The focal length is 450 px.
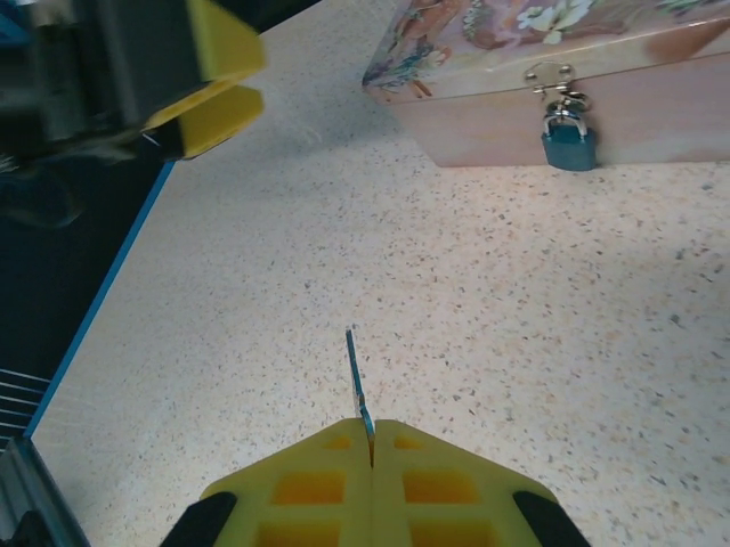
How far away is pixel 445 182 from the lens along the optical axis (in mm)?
320

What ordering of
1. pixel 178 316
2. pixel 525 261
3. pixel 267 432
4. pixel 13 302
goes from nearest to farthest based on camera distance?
pixel 525 261
pixel 267 432
pixel 178 316
pixel 13 302

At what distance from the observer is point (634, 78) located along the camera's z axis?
182 millimetres

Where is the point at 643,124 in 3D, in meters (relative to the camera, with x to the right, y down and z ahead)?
(0.128, -0.071, 0.205)

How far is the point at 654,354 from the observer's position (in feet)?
0.64

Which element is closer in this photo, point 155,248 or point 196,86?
point 196,86

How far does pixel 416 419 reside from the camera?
0.25 metres

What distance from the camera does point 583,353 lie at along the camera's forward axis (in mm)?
213

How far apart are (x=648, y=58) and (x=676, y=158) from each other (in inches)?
2.78

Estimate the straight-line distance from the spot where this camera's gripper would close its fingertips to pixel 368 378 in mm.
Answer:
198

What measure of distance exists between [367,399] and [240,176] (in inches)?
14.41

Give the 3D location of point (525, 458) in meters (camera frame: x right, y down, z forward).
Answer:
(0.075, 0.085, 0.210)

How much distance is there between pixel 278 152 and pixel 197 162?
22.0cm

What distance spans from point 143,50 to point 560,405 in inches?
9.33

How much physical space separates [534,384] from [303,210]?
0.895 ft

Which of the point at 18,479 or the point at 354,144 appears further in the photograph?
the point at 18,479

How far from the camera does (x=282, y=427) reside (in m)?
0.32

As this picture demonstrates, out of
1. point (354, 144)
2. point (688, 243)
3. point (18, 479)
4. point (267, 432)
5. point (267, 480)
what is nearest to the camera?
point (267, 480)

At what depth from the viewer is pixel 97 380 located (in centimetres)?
55.9

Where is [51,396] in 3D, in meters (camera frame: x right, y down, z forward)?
(-0.491, 0.184, 0.690)

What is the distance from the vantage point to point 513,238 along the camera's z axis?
26.5 centimetres

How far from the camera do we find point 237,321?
412 mm

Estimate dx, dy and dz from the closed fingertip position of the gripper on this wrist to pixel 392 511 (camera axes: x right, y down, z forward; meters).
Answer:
(0.002, -0.003, -0.033)

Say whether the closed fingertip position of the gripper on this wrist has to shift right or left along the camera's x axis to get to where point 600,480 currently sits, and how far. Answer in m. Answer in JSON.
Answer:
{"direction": "right", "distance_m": 0.098}

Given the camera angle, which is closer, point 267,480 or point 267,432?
point 267,480

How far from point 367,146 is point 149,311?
1.122 ft

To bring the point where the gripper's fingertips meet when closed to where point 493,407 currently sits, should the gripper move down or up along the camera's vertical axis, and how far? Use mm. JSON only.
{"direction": "down", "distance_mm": 32}
